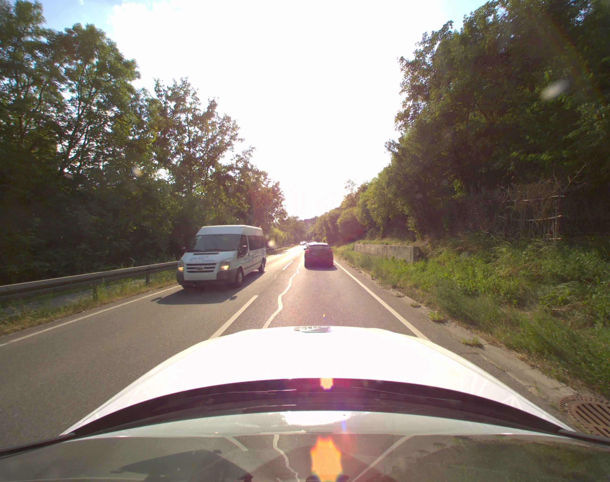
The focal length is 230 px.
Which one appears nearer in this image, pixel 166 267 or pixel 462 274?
pixel 462 274

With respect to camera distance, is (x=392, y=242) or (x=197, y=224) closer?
(x=392, y=242)

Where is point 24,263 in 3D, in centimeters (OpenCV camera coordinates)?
(-1003, 85, 804)

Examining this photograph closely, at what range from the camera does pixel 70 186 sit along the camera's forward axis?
10.1 m

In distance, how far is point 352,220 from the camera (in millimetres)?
36698

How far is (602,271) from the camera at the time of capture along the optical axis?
168 inches

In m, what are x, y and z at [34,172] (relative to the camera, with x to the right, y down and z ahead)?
(-11.38, -2.74, 9.47)

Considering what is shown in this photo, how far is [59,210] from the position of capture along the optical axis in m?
10.4

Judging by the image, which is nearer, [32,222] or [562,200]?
[562,200]

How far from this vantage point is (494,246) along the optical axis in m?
6.37

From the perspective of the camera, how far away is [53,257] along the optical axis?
881 centimetres

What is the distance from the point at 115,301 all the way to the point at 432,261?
10.6 meters

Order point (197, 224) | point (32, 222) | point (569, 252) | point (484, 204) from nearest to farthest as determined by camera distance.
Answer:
point (569, 252), point (484, 204), point (32, 222), point (197, 224)

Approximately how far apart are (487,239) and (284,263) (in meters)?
12.3

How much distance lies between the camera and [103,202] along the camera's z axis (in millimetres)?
11631

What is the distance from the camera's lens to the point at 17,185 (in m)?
9.16

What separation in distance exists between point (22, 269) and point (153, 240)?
5.25 metres

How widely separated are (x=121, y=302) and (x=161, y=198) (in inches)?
330

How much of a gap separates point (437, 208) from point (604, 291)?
8996 millimetres

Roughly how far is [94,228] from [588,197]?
17.5 m

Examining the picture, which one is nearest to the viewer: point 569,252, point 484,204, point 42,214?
point 569,252

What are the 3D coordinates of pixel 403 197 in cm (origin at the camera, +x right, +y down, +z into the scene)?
(529, -236, 1283)

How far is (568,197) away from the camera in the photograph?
6.53 meters
